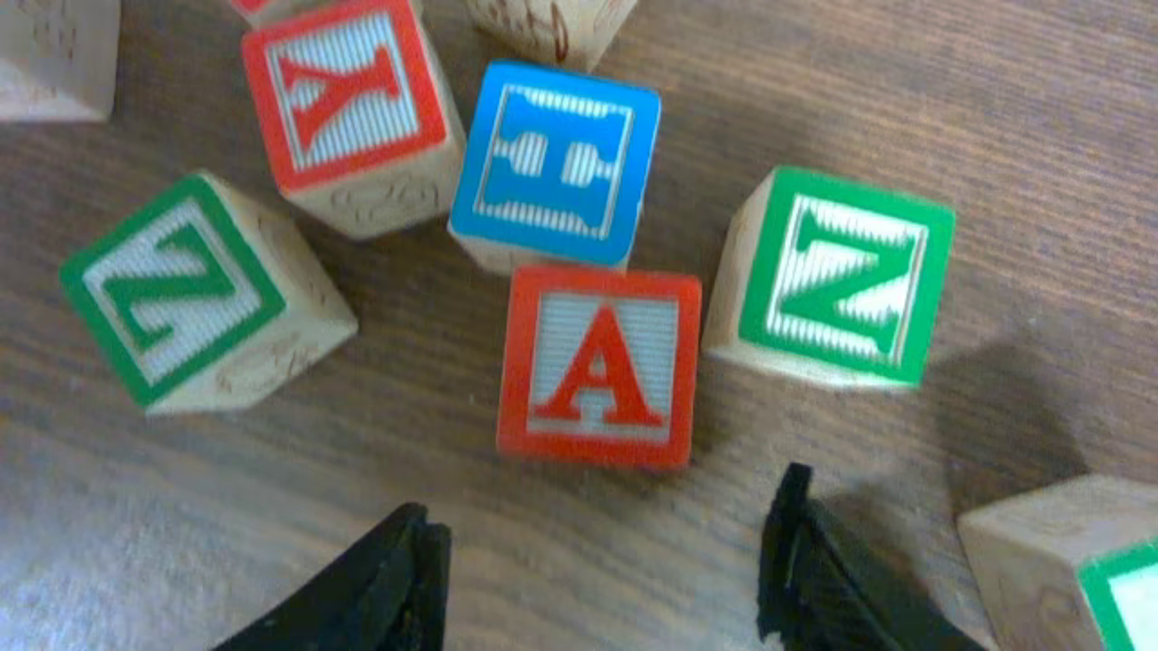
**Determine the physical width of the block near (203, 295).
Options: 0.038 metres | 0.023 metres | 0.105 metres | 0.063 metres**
0.038 metres

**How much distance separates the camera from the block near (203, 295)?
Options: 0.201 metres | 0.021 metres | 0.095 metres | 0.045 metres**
0.095 metres

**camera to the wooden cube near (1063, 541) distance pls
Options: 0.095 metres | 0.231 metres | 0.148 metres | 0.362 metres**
0.095 metres

